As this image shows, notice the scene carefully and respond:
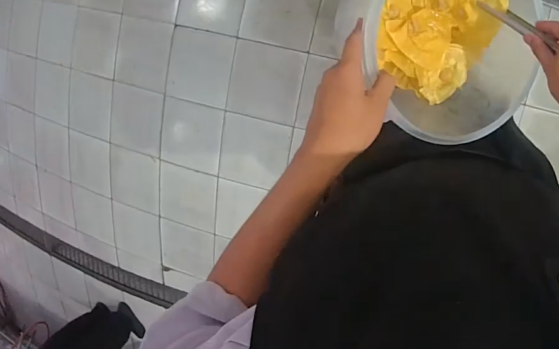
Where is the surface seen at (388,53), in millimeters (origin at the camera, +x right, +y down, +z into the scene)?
(176, -198, 595)

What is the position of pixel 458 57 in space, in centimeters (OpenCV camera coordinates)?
(30.1, -19.9, 58.7)

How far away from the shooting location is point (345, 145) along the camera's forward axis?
397mm

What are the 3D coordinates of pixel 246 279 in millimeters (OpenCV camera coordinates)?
(-42, 116, 425)

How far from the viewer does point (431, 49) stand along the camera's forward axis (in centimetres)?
57.6

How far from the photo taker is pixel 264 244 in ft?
1.39

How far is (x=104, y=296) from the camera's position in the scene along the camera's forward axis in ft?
7.65

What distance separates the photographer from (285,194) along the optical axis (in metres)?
0.42

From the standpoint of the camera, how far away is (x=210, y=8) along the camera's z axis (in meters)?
1.49

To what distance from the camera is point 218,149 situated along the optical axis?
1701 mm

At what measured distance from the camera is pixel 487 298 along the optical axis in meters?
0.21

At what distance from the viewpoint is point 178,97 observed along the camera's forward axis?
168.1 centimetres
